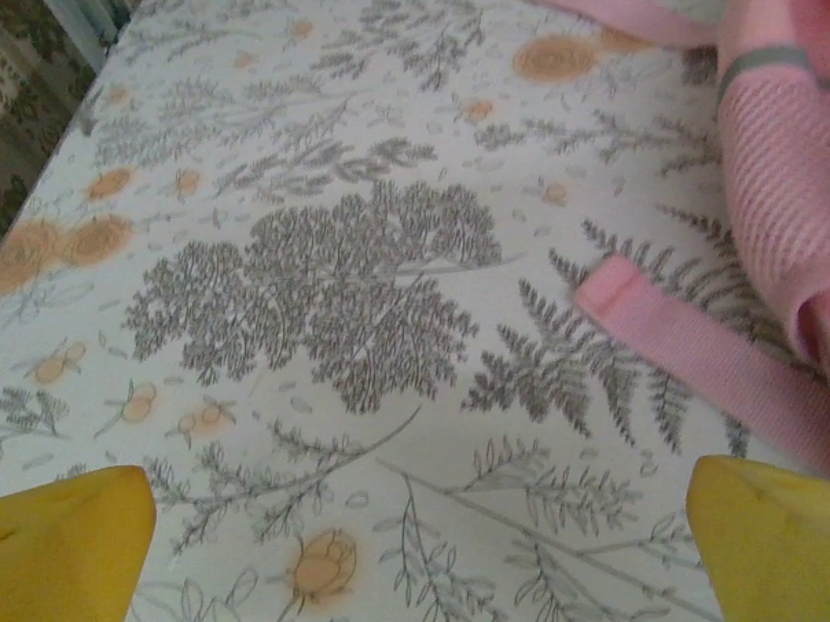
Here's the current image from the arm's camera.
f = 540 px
How far must the arm move sideways so the gripper is aligned with the loose strap? Use a full sentence.
Answer:
With respect to the gripper tips, the lateral displacement of the loose strap is 9.3 centimetres right.
What's the along-axis gap between the gripper tips and the loose strap? Use a full sentence.
Answer:
To be level with the loose strap, the gripper must still advance 7.5 centimetres.
